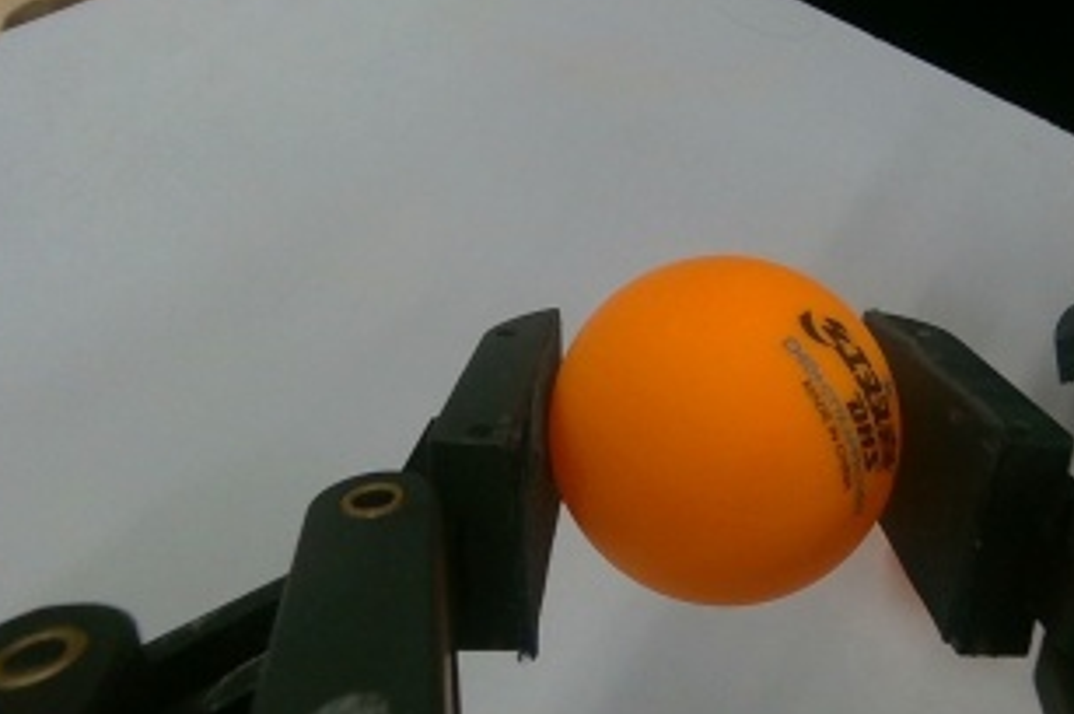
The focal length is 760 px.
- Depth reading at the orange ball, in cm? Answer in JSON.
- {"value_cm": 8.0}
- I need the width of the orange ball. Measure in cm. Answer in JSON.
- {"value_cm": 4.0}
